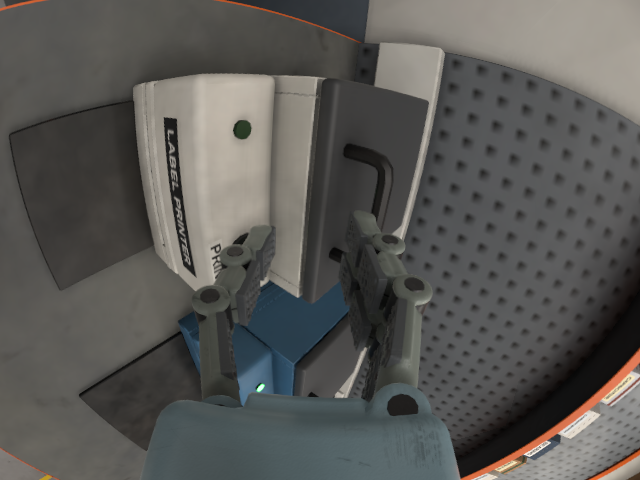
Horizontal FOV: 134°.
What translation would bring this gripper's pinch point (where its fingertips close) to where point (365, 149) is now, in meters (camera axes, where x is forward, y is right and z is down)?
(0.014, 0.033, -0.061)

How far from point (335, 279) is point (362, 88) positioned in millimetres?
157

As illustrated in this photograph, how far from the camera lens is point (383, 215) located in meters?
0.17

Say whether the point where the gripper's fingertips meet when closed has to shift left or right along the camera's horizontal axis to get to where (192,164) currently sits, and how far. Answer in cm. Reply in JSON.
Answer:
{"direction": "left", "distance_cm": 6.7}

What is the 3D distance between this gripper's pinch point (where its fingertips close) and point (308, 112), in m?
0.08

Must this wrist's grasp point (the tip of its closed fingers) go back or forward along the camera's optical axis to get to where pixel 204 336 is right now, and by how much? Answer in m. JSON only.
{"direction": "back", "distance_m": 0.061}

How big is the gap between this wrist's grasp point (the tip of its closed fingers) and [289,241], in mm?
64

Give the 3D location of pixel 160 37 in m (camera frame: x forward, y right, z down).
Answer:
(0.163, -0.138, -0.175)

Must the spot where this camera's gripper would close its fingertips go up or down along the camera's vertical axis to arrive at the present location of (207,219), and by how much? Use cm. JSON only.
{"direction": "up", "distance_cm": 1.8}

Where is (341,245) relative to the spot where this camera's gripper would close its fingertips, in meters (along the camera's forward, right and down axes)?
(0.076, 0.023, -0.001)

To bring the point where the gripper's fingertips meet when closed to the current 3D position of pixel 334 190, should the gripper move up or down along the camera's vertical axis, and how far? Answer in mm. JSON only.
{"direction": "up", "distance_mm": 38}

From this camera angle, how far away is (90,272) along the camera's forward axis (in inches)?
7.51

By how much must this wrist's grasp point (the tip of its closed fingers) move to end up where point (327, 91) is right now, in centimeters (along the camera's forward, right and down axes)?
(-0.6, 1.0, -9.0)

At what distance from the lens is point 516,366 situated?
0.41 metres

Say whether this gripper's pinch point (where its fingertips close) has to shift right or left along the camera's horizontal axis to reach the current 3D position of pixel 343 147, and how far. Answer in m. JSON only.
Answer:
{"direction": "right", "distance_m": 0.020}

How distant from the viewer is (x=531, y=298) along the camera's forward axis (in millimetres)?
361

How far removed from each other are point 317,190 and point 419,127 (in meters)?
0.18

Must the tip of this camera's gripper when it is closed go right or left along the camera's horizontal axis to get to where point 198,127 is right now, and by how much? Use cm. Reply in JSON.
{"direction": "left", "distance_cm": 5.9}

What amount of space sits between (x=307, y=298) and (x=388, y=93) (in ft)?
0.57

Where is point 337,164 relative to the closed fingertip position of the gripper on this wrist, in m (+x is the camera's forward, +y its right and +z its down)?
(0.022, 0.017, -0.053)
